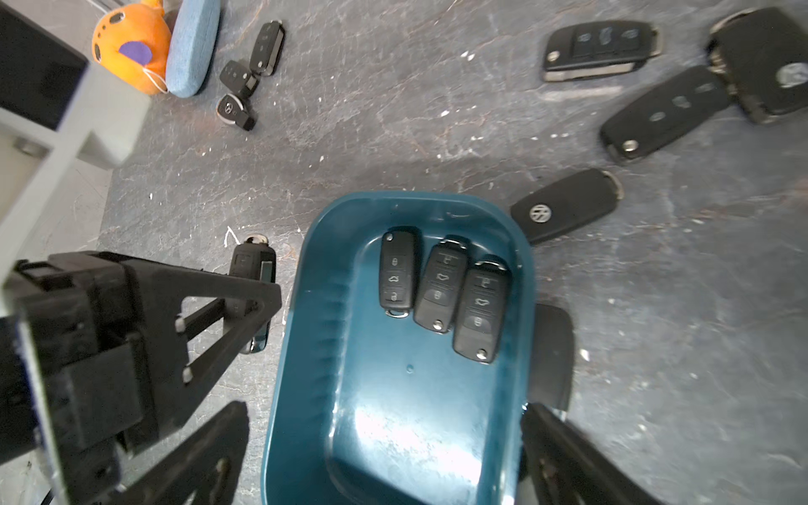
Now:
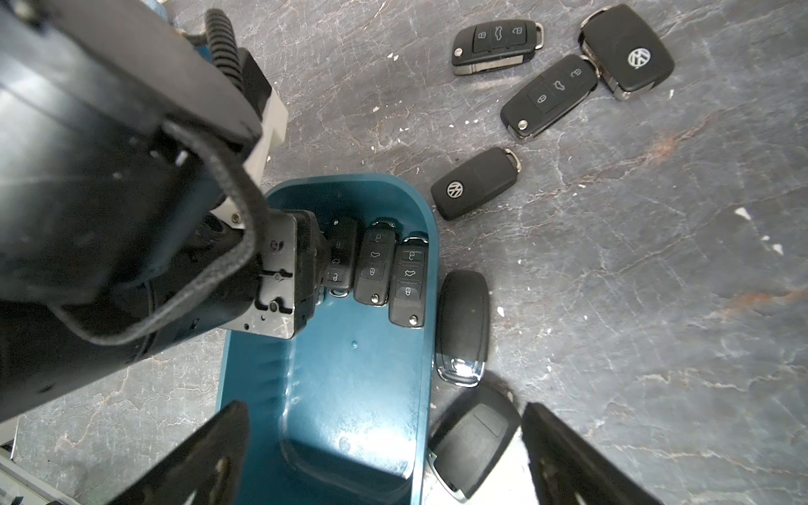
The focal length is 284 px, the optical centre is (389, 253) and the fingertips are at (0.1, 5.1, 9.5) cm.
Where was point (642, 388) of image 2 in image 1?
[765, 468]
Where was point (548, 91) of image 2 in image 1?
[666, 108]
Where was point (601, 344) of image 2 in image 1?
[713, 409]
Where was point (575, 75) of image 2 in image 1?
[703, 91]
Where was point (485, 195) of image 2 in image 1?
[577, 223]
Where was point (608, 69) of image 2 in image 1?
[747, 86]
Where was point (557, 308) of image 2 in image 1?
[657, 360]
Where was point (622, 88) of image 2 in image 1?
[767, 109]
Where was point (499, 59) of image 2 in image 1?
[603, 67]
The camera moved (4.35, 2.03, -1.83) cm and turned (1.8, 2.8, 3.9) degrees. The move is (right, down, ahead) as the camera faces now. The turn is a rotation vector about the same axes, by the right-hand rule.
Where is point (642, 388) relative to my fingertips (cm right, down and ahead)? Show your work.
In image 1: (765, 468)
Lens distortion: small
Without the rotation = (765, 468) rotated by (-1.8, -2.8, -3.9) degrees = (750, 444)
Disparity in x = 750 − 642 = 108 px
Pixels from centre = 750 − 389 = 361 px
Depth = (focal length × move right − pixels from centre × move ahead) / disparity = (284 × 4.35 − 361 × (-1.83)) / 108 = (1235.4 − (-660.63)) / 108 = 1896.03 / 108 = 17.6 cm
Right of the camera ≈ 15.8 cm
Down from the camera ≈ 7.8 cm
Offset = (right, down, depth) − fingertips = (15.8, 7.8, 17.6) − (0.1, 5.1, 9.5) = (15.7, 2.7, 8.1) cm
If I closed now, would that point be between the fingertips? no
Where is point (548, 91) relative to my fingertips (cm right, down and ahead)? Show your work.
In image 1: (666, 108)
Lens distortion: small
Without the rotation = (666, 108) rotated by (-1.8, -2.8, -3.9) degrees = (627, 108)
Disparity in x = 627 − 548 = 79 px
Pixels from centre = 627 − 389 = 238 px
Depth = (focal length × move right − pixels from centre × move ahead) / disparity = (284 × 4.35 − 238 × (-1.83)) / 79 = (1235.4 − (-435.54)) / 79 = 1670.94 / 79 = 21.2 cm
Right of the camera ≈ 11.9 cm
Down from the camera ≈ -11.2 cm
Offset = (right, down, depth) − fingertips = (11.9, -11.2, 21.2) − (0.1, 5.1, 9.5) = (11.8, -16.3, 11.7) cm
If I closed now, would that point be between the fingertips? no
